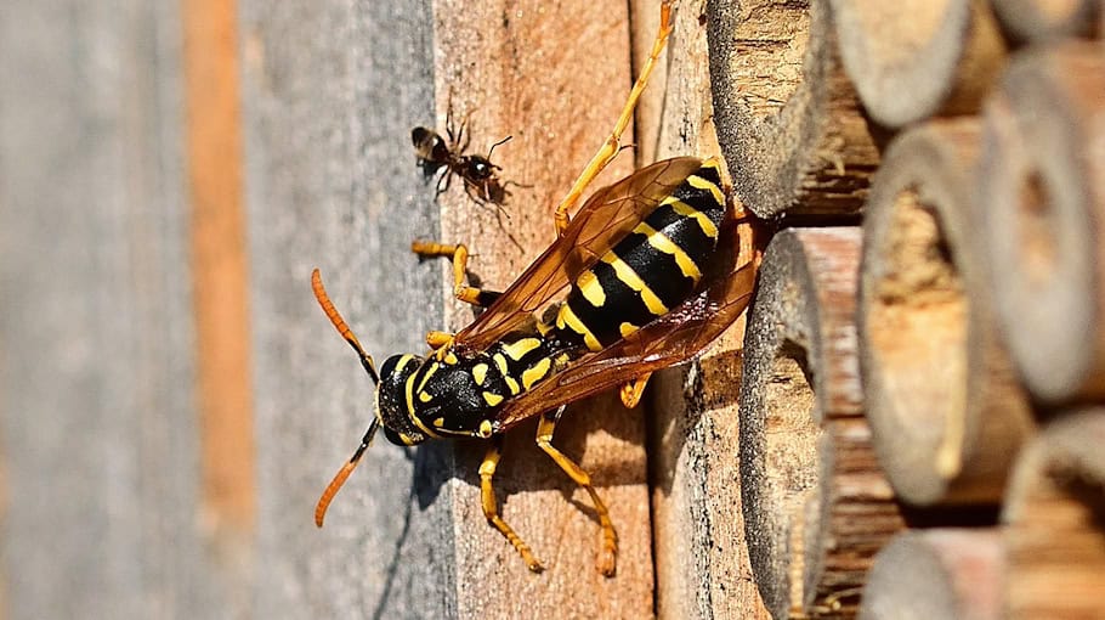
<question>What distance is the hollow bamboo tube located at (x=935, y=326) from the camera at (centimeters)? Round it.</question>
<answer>8</answer>
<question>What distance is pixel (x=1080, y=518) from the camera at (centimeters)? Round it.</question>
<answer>7</answer>
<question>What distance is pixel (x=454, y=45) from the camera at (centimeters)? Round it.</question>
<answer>11</answer>
